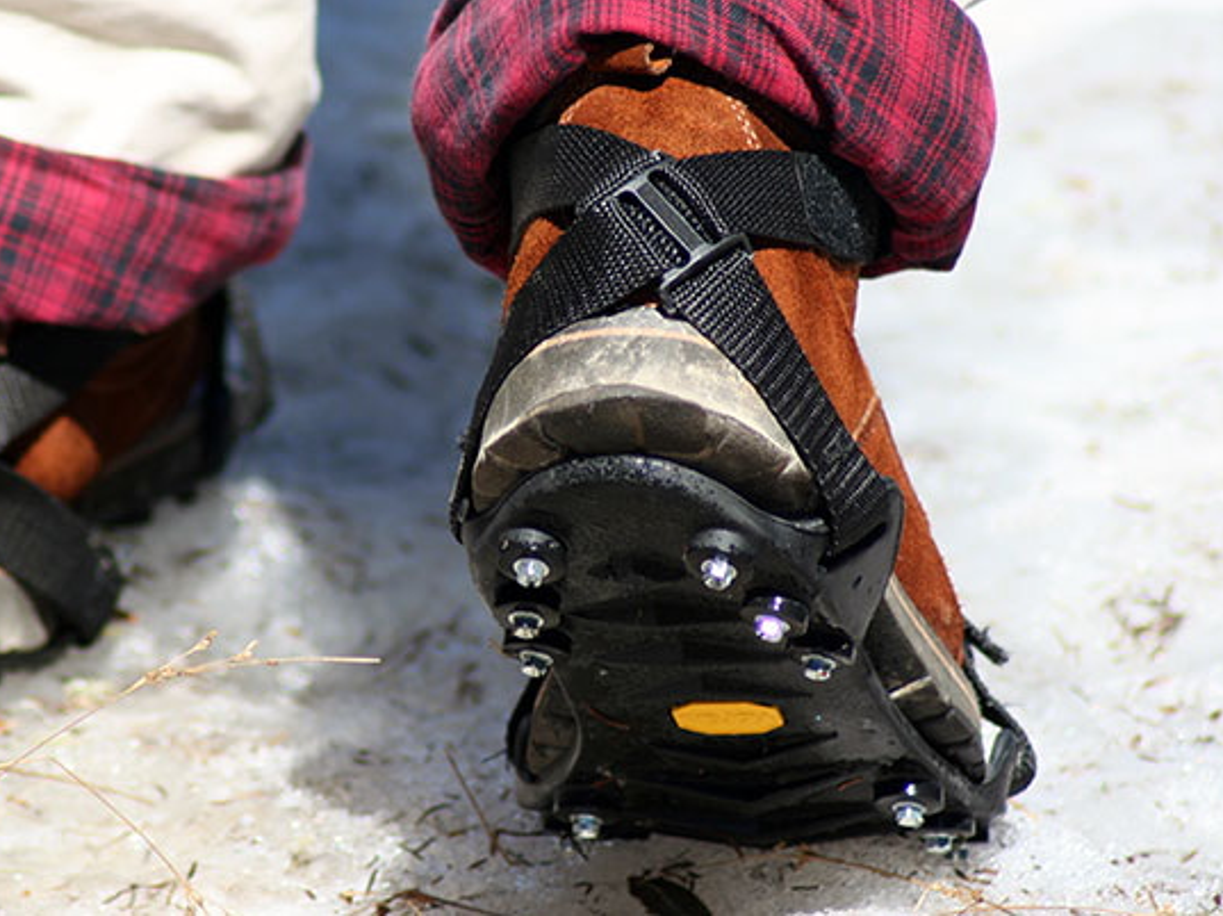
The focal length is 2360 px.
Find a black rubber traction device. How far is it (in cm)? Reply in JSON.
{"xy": [709, 657], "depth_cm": 58.9}
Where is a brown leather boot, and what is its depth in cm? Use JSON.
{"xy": [698, 529], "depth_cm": 55.6}
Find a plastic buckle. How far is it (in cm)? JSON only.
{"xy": [675, 222], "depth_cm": 58.9}
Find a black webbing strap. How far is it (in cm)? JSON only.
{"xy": [693, 281], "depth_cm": 58.0}
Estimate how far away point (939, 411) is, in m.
0.932
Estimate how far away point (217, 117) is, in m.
0.762
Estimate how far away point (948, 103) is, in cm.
62.3
